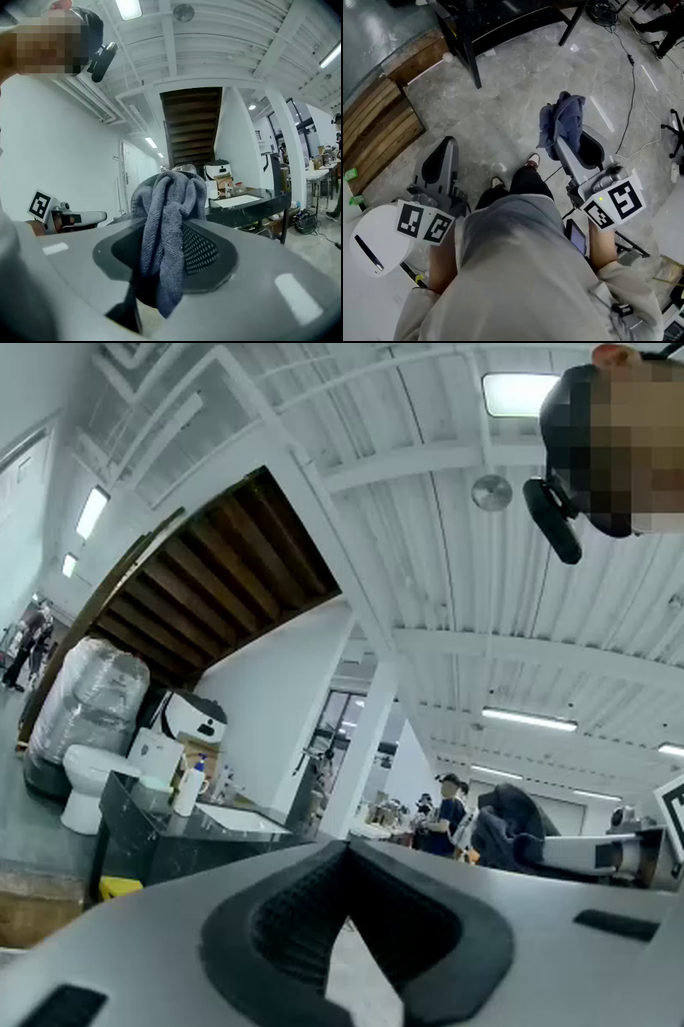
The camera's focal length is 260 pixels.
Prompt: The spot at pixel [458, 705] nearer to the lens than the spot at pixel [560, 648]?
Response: Nope.

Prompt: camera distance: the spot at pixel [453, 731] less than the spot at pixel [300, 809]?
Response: Nope.

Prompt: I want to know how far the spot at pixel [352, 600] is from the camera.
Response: About 7.5 feet.

